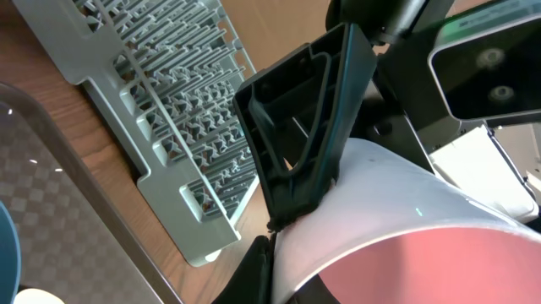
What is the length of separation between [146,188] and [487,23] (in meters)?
0.403

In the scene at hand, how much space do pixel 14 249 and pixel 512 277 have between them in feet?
0.977

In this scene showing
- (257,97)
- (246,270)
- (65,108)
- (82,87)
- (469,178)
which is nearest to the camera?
(246,270)

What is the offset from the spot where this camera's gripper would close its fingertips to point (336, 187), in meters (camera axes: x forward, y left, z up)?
(-0.011, -0.020, 0.023)

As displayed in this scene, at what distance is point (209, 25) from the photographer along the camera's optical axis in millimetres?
701

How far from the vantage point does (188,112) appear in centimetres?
55.5

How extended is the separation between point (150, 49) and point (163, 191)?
287mm

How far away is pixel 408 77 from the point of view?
0.430 ft

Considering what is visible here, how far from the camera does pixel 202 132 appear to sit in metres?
0.573

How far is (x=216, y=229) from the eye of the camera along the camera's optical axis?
399mm

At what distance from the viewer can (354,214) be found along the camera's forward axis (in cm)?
6.2

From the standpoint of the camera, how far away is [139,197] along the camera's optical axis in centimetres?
39.1

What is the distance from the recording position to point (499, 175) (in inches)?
10.07

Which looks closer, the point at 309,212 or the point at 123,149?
the point at 309,212

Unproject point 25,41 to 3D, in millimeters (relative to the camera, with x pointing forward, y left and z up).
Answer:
(331, 300, 135)

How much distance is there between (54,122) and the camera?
1.045ft

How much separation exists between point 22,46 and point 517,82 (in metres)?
0.464

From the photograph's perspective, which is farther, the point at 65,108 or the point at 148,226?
the point at 148,226

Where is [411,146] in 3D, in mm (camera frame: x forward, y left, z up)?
(139, -70, 3)

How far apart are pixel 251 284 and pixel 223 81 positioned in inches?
28.75

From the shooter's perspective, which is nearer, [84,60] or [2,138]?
[2,138]

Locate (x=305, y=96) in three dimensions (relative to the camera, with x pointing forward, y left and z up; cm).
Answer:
(12.4, -1.5, 2.5)

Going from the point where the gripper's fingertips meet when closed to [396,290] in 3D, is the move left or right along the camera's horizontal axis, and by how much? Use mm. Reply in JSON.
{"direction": "right", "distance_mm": 48}

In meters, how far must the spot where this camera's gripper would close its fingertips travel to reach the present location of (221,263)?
0.448

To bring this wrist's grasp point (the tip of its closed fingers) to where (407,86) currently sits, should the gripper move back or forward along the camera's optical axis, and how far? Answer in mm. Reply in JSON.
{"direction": "forward", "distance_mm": 38}

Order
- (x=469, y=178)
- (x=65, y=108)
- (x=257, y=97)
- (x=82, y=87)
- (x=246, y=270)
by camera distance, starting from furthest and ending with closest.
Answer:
1. (x=82, y=87)
2. (x=65, y=108)
3. (x=469, y=178)
4. (x=257, y=97)
5. (x=246, y=270)

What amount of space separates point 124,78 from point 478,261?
397mm
